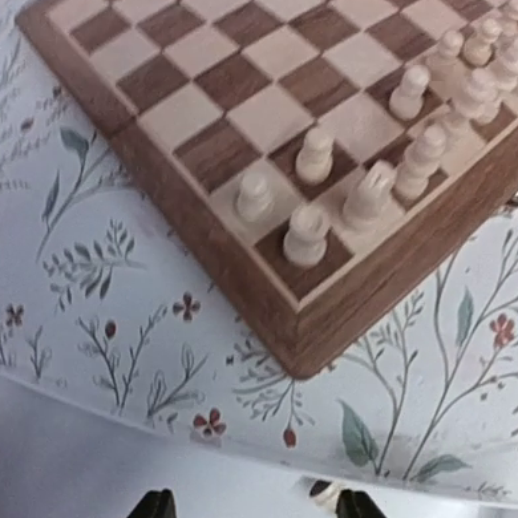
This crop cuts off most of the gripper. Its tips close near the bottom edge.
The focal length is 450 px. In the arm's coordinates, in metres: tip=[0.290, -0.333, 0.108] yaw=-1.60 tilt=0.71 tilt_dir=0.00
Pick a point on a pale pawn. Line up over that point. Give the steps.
Pale pawn: at (408, 96)
Where the gripper would land: (264, 457)
Error right in the image ≈ 0.068 m
Error up in the image ≈ 0.155 m
Image right, in the arm's axes = (cos(yaw), sin(yaw)) = (cos(-1.60), sin(-1.60)) = (-0.029, -1.000)
Image up, in the arm's axes = (-sin(yaw), cos(yaw)) = (1.000, -0.029)
Move = error right × image right + error up × image up = 0.068 × (-0.029, -1.000) + 0.155 × (1.000, -0.029) = (0.153, -0.072) m
New position = tip + move = (0.290, -0.333) + (0.153, -0.072) = (0.443, -0.405) m
Length of the move = √(0.153² + (-0.072)²) = 0.169 m
Lined up before the move (within 0.02 m)? 0.169 ≥ 0.02, so no
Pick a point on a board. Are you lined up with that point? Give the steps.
Board: at (203, 72)
Where the gripper would land: (264, 457)
Error right in the image ≈ -0.028 m
Error up in the image ≈ 0.180 m
Image right, in the arm's axes = (cos(yaw), sin(yaw)) = (cos(-1.60), sin(-1.60)) = (-0.029, -1.000)
Image up, in the arm's axes = (-sin(yaw), cos(yaw)) = (1.000, -0.029)
Move = error right × image right + error up × image up = -0.028 × (-0.029, -1.000) + 0.180 × (1.000, -0.029) = (0.181, 0.023) m
New position = tip + move = (0.290, -0.333) + (0.181, 0.023) = (0.471, -0.310) m
Length of the move = √(0.181² + 0.023²) = 0.182 m
Lined up (within 0.02 m)? 0.182 ≥ 0.02, so no
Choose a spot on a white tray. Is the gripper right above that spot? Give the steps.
White tray: at (41, 474)
Where the gripper would land: (264, 457)
Error right in the image ≈ -0.108 m
Error up in the image ≈ -0.016 m
Image right, in the arm's axes = (cos(yaw), sin(yaw)) = (cos(-1.60), sin(-1.60)) = (-0.029, -1.000)
Image up, in the arm's axes = (-sin(yaw), cos(yaw)) = (1.000, -0.029)
Move = error right × image right + error up × image up = -0.108 × (-0.029, -1.000) + (-0.016) × (1.000, -0.029) = (-0.013, 0.108) m
New position = tip + move = (0.290, -0.333) + (-0.013, 0.108) = (0.277, -0.225) m
Length of the move = √((-0.013)² + 0.108²) = 0.109 m
Lined up (within 0.02 m)? 0.109 ≥ 0.02, so no
